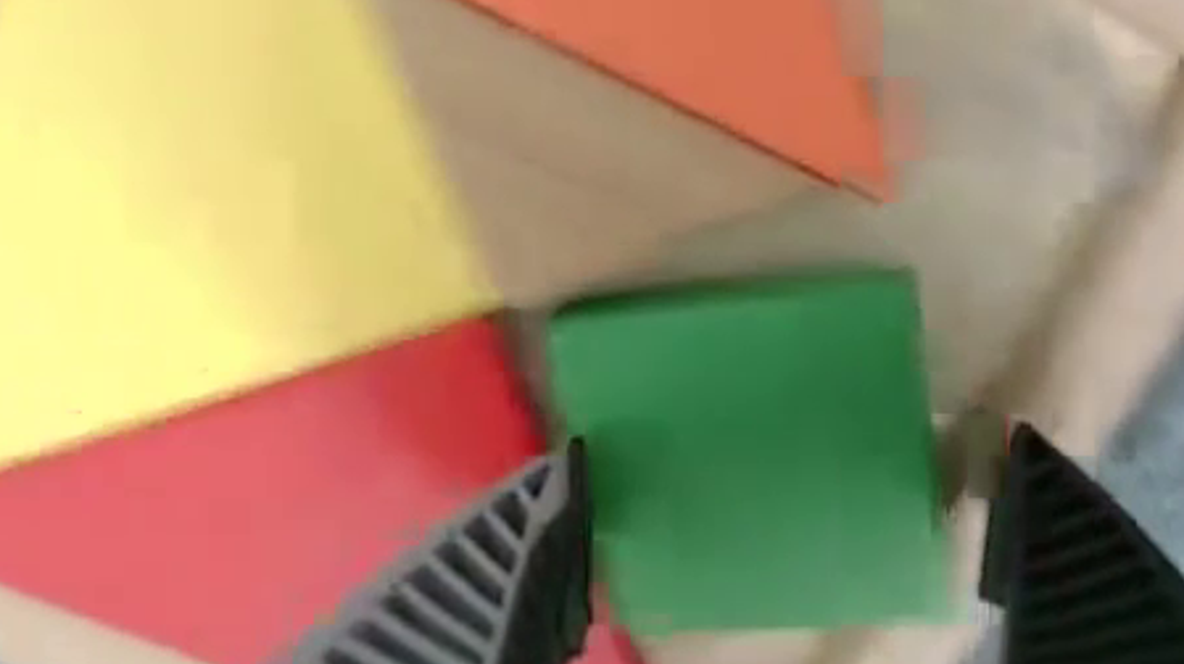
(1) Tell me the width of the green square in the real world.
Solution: roughly 1.4 in
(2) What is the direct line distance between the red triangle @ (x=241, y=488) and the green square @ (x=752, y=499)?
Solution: roughly 2.1 in
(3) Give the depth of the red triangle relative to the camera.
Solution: roughly 4.8 in
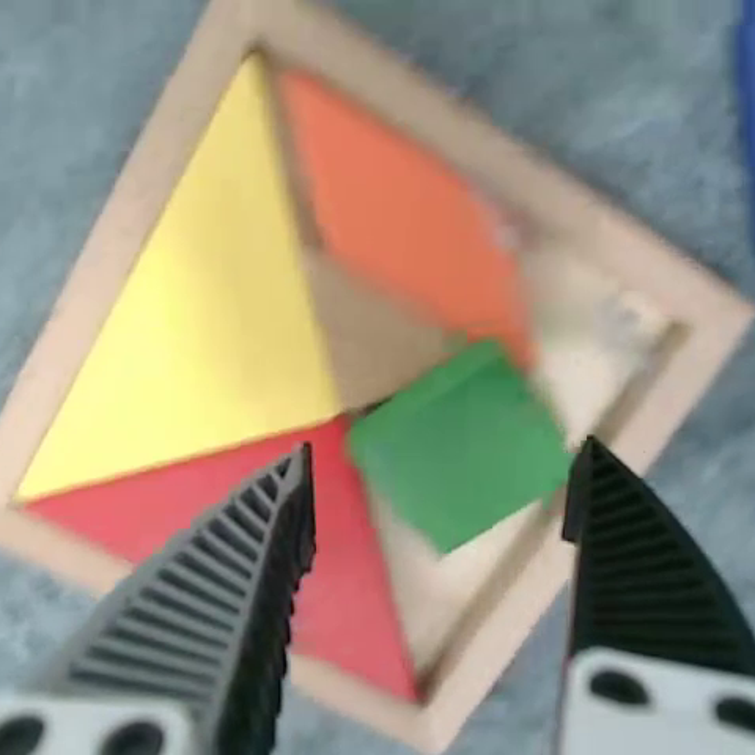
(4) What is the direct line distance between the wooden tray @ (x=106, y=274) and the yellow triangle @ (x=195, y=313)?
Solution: roughly 0.7 in
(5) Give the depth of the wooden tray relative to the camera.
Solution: roughly 5.4 in
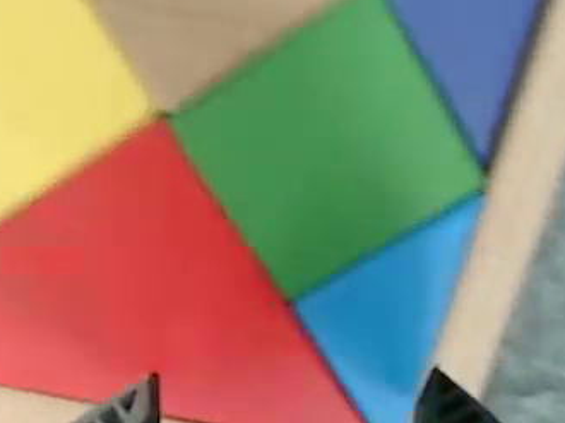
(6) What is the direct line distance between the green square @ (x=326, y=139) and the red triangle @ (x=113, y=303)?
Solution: roughly 1.7 in
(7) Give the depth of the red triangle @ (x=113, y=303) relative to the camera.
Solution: roughly 5.1 in
